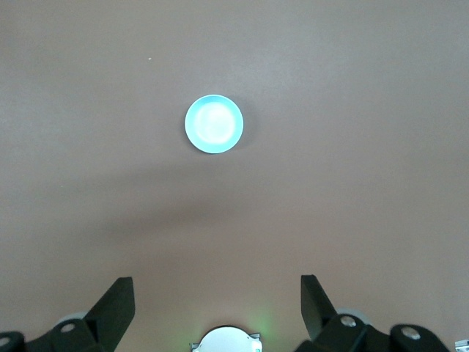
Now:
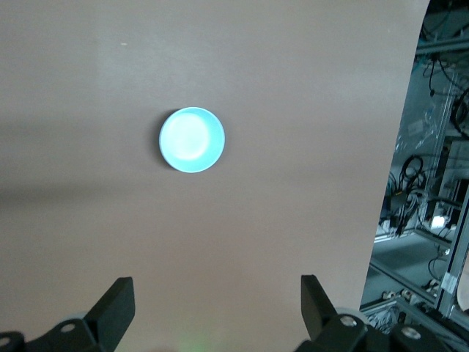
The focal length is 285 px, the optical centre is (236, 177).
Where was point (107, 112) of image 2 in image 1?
[148, 114]
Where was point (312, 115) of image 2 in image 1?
[343, 78]
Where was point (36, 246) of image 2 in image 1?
[117, 223]
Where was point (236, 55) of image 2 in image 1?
[245, 40]
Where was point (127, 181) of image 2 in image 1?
[173, 168]
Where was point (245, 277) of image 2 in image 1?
[300, 254]
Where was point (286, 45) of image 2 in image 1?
[295, 16]
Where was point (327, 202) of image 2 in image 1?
[386, 170]
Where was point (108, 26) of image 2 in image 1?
[137, 48]
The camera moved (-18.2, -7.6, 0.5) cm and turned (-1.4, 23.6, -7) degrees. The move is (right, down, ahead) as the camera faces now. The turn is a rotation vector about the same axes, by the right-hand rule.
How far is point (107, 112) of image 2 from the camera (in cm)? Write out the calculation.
Match in image 1: (148, 114)
Lens distortion: small
Corrected for the turn = (148, 114) rotated by (1.4, -23.6, 7) degrees = (2, 68)
Shift in x = 2 − 107 = -105 px
Pixels from centre = 2 − 236 = -234 px
Depth = (focal length × move right − pixels from centre × move ahead) ÷ shift = (285 × (-18.2) − (-234) × 0.5) ÷ (-105) = (-5187 − (-117)) ÷ (-105) = -5070 ÷ (-105) = 48.3 cm
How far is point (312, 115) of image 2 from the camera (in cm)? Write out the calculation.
Match in image 1: (343, 78)
Lens distortion: small
Corrected for the turn = (343, 78) rotated by (1.4, -23.6, 7) degrees = (232, 83)
Shift in x = 232 − 312 = -80 px
Pixels from centre = 232 − 236 = -4 px
Depth = (focal length × move right − pixels from centre × move ahead) ÷ shift = (285 × (-18.2) − (-4) × 0.5) ÷ (-80) = (-5187 − (-2)) ÷ (-80) = -5185 ÷ (-80) = 64.8 cm
